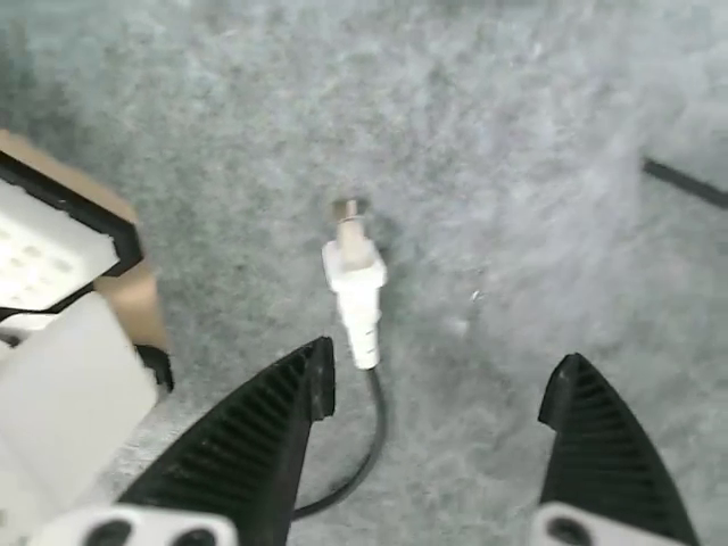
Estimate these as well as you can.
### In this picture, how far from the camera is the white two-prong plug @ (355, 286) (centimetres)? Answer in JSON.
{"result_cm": 15.1}

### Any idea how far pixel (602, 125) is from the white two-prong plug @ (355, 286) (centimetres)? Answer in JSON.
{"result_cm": 7.7}

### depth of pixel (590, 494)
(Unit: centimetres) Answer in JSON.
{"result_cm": 8.2}

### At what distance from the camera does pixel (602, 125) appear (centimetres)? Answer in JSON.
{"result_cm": 12.4}

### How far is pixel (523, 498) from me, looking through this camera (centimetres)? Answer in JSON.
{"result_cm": 19.1}

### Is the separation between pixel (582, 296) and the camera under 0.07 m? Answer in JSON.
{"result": false}

